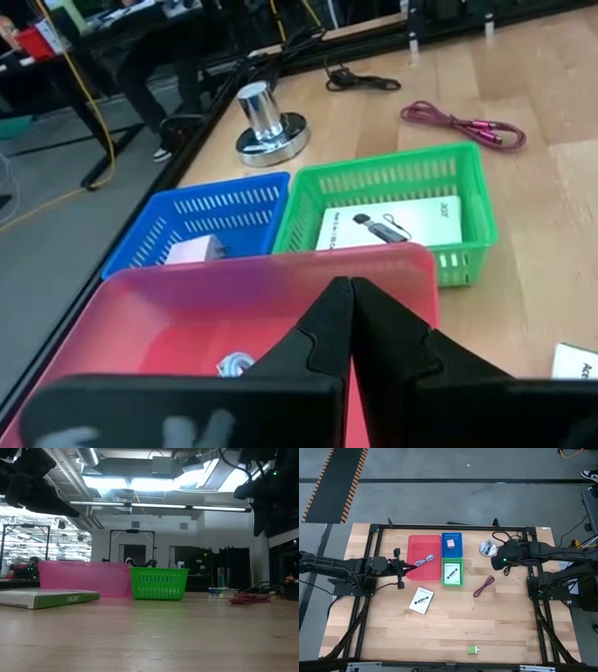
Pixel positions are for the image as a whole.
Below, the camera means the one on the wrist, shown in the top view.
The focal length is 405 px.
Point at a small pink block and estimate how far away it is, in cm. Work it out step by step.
Pixel: (192, 250)
Opposite edges: (166, 257), (222, 244)
Apparent size = sqrt((222 - 166)**2 + (257 - 244)**2) = 57 px
Physical size ~ 5.2 cm
Distance from the camera = focal length * physical size / apparent size = 405 * 5.2 / 57 = 36.9 cm
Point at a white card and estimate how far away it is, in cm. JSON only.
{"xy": [391, 224], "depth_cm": 33.4}
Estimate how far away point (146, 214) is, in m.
0.39
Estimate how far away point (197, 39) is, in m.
2.37
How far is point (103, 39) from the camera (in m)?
2.09
